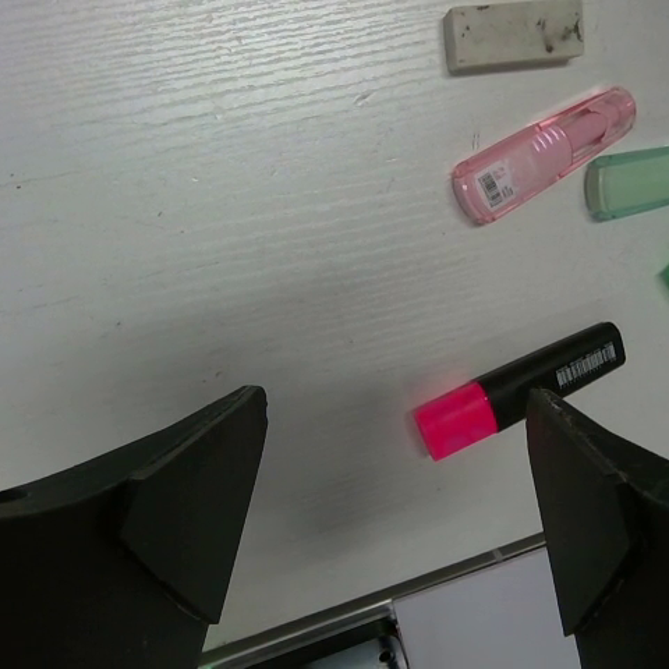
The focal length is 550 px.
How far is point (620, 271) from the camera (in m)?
0.26
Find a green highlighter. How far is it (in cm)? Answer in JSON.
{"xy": [636, 181], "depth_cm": 23.7}
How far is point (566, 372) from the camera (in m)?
0.25
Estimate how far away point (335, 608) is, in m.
0.27
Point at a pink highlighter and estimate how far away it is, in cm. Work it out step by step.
Position in the image: (509, 173)
Edge pixels: (458, 202), (634, 105)
Span in pixels = √((634 - 458)² + (202 - 105)²) = 201 px
Actual span ≈ 8.6 cm
Distance from the camera = focal length · actual span / span in pixels = 550 · 8.6 / 201 = 23.5 cm
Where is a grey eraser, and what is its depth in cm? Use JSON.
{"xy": [517, 34], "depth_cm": 20.8}
